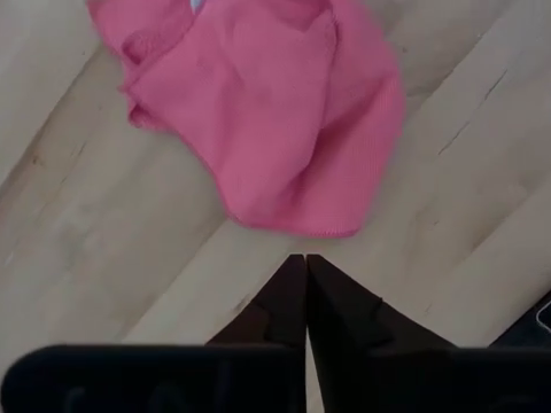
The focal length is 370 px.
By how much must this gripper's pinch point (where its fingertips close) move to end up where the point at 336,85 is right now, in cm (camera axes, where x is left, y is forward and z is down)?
(-2.3, 8.3, -8.3)

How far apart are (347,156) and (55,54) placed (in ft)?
0.670

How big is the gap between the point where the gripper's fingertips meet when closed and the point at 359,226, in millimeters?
136

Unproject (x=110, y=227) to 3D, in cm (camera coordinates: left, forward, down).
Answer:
(11.8, 26.3, 1.5)

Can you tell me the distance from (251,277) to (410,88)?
0.533 ft

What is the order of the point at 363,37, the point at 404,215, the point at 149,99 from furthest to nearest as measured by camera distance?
the point at 404,215, the point at 149,99, the point at 363,37

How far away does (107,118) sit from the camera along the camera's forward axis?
25.0 cm

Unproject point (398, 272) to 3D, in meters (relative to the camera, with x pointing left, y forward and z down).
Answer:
(-0.084, 0.255, 0.045)

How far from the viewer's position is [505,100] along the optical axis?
232mm

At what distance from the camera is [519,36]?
22.5 centimetres

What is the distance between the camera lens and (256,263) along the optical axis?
260 millimetres

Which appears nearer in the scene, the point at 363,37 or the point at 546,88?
the point at 363,37

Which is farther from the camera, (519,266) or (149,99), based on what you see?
(519,266)

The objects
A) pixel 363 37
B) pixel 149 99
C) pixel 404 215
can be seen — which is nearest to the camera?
pixel 363 37

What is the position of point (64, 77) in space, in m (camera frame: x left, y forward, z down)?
(0.142, 0.247, -0.087)

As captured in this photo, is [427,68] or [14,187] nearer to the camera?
[427,68]

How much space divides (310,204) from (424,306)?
4.44 inches

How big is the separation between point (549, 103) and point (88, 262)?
326 millimetres

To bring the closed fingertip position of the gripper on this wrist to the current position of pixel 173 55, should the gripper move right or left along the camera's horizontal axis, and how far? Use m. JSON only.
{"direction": "left", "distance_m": 0.068}

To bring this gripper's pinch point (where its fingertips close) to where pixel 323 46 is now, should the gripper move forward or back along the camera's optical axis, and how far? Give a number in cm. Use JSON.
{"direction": "forward", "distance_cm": 7.5}

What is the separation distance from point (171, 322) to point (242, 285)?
62mm

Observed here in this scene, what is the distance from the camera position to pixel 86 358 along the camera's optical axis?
0.034m

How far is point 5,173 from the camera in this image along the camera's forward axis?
0.261 meters

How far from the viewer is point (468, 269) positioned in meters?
0.252

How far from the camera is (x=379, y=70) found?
196mm

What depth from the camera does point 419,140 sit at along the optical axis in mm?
239

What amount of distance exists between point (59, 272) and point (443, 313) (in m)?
0.279
